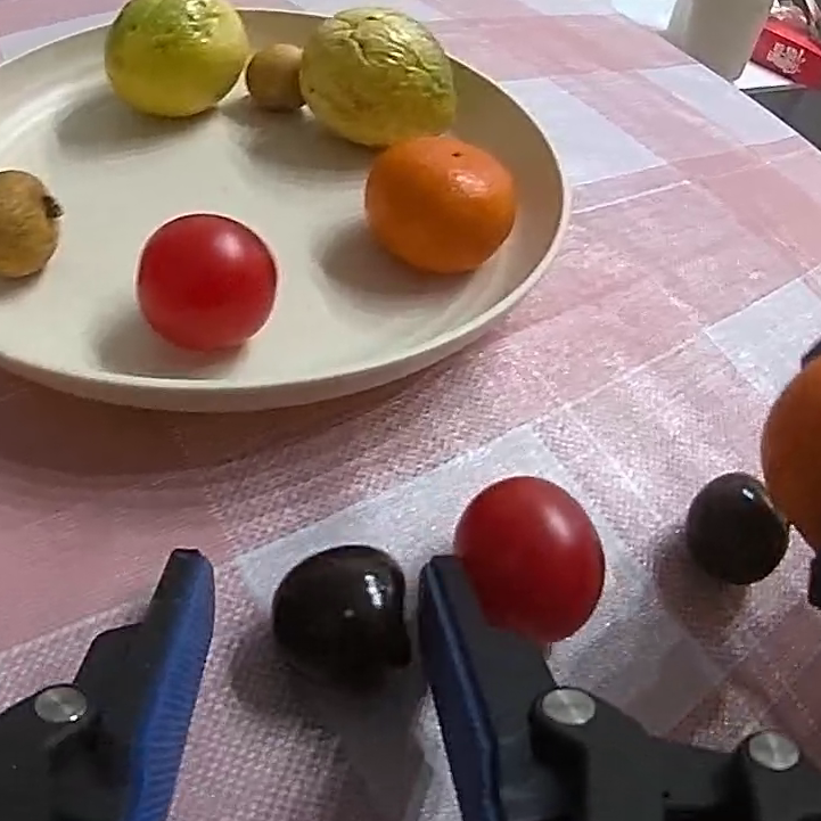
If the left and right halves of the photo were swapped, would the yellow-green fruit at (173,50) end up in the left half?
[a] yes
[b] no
b
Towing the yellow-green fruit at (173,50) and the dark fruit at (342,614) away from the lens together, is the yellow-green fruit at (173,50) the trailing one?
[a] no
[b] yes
a
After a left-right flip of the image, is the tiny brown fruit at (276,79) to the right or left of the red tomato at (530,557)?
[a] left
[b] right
b
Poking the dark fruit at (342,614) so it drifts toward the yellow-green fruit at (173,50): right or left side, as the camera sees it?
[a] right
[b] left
a
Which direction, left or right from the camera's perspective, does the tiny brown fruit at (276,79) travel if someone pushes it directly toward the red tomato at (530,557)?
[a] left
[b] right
b
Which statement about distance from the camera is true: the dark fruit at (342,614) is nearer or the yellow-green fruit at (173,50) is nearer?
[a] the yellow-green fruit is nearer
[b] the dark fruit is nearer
b
